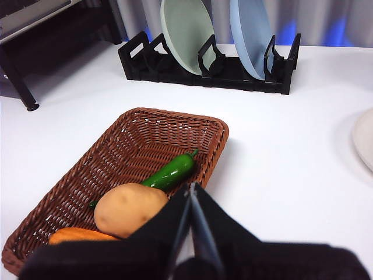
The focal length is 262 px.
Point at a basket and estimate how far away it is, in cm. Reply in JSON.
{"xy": [125, 138], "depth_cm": 45.3}
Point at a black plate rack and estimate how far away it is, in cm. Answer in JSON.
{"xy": [209, 64], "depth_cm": 65.0}
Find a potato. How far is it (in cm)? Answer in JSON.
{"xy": [129, 209], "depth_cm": 30.1}
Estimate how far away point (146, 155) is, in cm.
45.6
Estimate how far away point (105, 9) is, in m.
0.829
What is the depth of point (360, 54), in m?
0.633
